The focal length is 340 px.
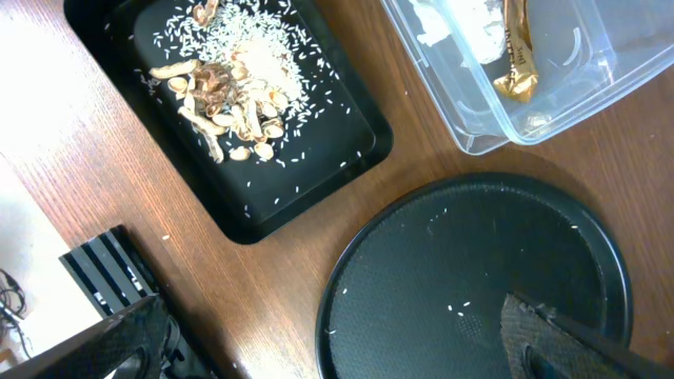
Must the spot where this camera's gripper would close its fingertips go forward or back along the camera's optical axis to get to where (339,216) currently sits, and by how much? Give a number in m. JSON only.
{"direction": "forward", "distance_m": 0.275}

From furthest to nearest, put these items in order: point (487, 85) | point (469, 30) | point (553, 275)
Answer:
point (553, 275) → point (469, 30) → point (487, 85)

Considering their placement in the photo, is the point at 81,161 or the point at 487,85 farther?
the point at 81,161

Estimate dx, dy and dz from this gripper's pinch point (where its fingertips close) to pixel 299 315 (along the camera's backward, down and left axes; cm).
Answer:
(-28.9, 10.7, 4.2)

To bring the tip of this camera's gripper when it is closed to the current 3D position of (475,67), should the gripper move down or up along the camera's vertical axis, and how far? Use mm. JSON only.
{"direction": "up", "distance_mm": 128}

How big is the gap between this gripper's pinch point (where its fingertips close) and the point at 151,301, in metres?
0.05

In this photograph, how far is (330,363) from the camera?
0.39 metres

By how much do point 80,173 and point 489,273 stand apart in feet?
1.48

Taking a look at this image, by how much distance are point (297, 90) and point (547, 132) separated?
0.743ft

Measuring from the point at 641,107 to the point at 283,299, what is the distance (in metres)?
0.45

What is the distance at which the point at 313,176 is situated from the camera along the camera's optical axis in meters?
0.36

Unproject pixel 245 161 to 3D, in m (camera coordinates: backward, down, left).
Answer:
(-0.354, -0.030, 0.095)

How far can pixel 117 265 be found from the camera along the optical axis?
0.34 meters

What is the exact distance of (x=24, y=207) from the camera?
0.35 m

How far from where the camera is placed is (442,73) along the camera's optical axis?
13.72 inches

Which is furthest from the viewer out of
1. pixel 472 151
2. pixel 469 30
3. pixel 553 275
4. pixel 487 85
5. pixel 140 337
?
pixel 553 275

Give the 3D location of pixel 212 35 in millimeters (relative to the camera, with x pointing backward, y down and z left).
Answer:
(-333, -152, 123)

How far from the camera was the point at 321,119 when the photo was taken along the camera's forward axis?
0.35m

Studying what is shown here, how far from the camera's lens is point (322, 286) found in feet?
1.25

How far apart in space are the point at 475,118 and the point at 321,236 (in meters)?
0.20

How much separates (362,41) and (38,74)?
1.048 ft

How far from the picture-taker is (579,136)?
378 millimetres

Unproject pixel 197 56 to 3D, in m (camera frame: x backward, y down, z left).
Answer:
(-0.335, -0.132, 0.138)

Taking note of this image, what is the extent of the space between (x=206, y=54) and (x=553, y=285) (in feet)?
1.50

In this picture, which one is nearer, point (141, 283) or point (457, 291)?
point (141, 283)

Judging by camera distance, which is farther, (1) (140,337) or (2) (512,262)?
(2) (512,262)

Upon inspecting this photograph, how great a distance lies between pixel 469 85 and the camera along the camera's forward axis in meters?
0.35
